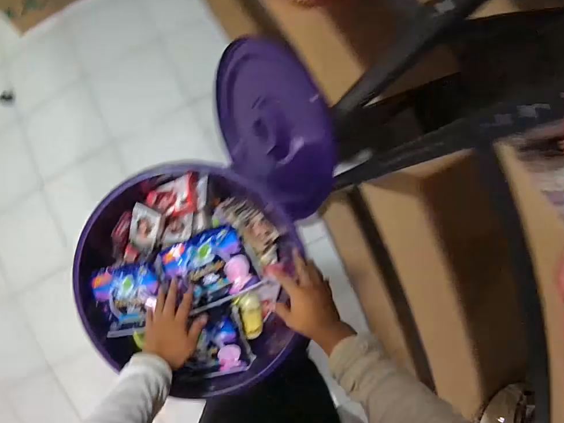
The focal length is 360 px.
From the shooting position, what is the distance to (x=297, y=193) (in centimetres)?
88.9

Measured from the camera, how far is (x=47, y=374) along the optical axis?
0.94 m

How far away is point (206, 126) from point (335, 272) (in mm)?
638

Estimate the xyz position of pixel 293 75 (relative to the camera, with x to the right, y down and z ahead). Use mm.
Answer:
(34, -309, 770)

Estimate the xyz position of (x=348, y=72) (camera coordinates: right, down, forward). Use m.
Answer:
(0.151, -0.304, 0.729)

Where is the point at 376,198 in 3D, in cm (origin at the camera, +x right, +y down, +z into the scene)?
(19.9, -3.0, 73.2)

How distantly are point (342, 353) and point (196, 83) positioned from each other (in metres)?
1.00

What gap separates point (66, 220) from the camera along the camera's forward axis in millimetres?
1083

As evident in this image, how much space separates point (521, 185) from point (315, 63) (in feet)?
1.62

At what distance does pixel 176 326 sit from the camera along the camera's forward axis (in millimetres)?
521

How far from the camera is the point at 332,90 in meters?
0.69

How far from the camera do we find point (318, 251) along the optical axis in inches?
45.40

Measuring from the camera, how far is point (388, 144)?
125.2cm

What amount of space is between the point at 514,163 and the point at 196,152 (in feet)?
3.27

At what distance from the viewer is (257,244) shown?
30.03 inches

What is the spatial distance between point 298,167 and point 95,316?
1.972 ft

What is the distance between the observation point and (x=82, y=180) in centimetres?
110.4
